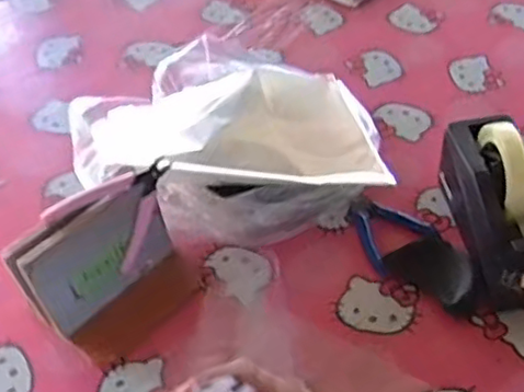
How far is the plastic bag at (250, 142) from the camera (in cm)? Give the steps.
Endpoints: (72, 142), (380, 142)
Real span ≈ 37.2 cm
Span in pixels = 380 - 72 = 308 px
Focal length ≈ 680 px
Distance = focal length * real span / span in pixels = 680 * 37.2 / 308 = 82.1 cm
